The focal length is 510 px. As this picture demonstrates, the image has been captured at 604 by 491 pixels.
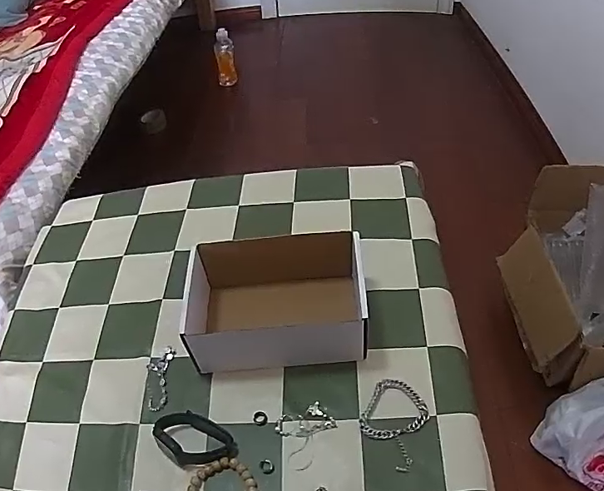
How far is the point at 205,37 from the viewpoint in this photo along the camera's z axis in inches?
92.40

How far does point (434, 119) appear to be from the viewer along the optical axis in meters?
1.677

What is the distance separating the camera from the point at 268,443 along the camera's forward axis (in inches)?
18.49

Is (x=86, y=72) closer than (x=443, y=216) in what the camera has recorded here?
Yes

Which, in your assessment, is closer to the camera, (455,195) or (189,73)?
(455,195)

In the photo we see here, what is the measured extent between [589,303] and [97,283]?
3.102 feet

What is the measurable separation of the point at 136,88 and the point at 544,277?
5.789 feet

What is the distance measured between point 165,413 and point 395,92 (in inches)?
62.00

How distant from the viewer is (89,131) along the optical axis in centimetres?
100.9

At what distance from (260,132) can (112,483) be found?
1367mm

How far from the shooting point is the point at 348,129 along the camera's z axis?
5.417 feet

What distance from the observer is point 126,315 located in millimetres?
600

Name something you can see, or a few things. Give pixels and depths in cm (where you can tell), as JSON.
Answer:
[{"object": "black wristband", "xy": [195, 439], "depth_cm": 47.9}, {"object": "heavier silver link chain", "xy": [394, 414]}, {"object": "charm", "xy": [160, 371], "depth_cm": 53.8}]

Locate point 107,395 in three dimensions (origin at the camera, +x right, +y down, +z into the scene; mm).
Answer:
(-220, 155, 525)

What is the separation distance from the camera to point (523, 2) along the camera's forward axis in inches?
61.95

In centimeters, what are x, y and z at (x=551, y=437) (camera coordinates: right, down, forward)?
(45.0, 33.9, 80.4)

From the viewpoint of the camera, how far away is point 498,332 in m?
1.061

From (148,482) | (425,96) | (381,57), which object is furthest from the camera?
(381,57)
